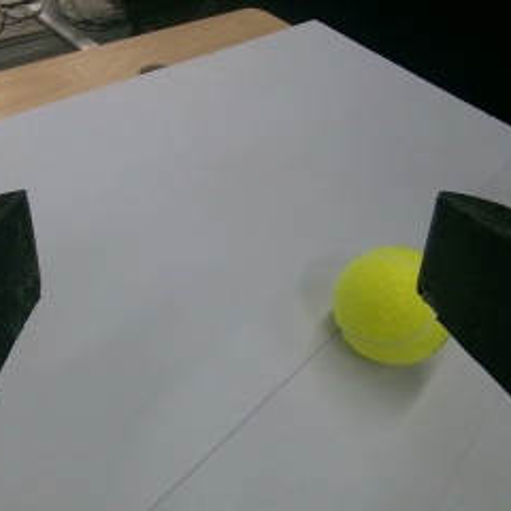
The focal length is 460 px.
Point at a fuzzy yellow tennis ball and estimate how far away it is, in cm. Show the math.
Location: (390, 324)
Edges: (367, 254), (404, 363)
Span in the image = √((404 - 367)² + (363 - 254)²) = 115 px
Real span ≈ 6.1 cm
Distance from the camera = focal length · real span / span in the image = 460 · 6.1 / 115 = 24.4 cm
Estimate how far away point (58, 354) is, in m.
0.240
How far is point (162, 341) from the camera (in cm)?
25.6
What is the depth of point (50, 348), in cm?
24.2
